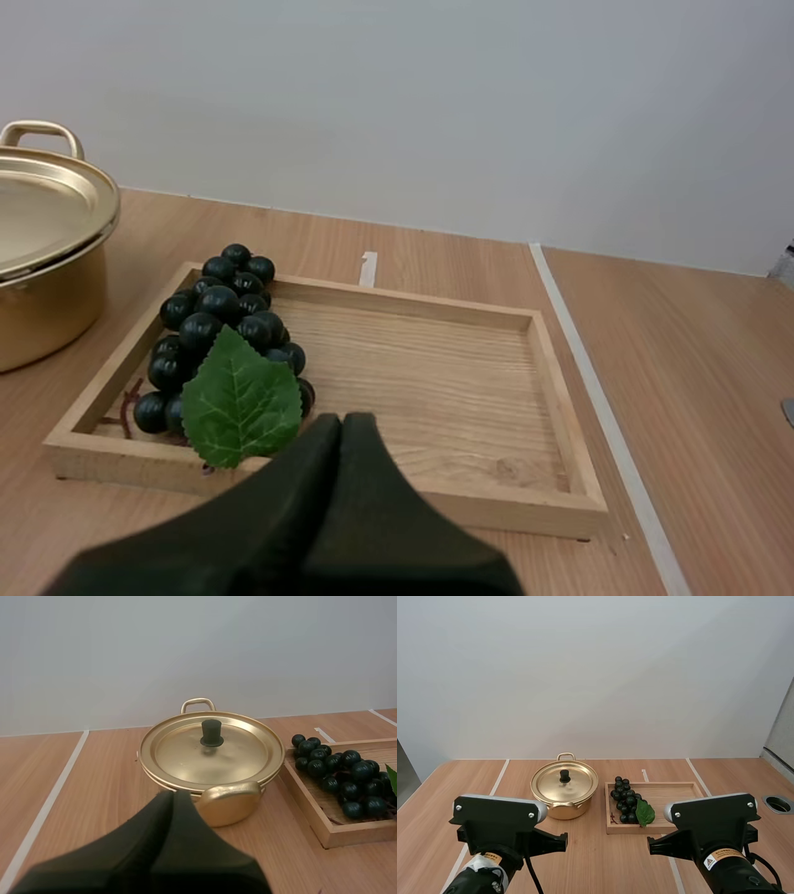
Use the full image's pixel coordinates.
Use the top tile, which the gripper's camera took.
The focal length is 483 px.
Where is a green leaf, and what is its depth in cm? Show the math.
Location: (242, 397)
Opposite edges: (206, 462), (272, 362)
Size in the image = √((272 − 206)² + (462 − 362)²) = 120 px
Actual size ≈ 5.1 cm
Distance = focal length × actual size / size in the image = 483 × 5.1 / 120 = 20.5 cm
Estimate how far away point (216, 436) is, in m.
0.207
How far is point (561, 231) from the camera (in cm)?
48.6
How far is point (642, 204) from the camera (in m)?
0.467
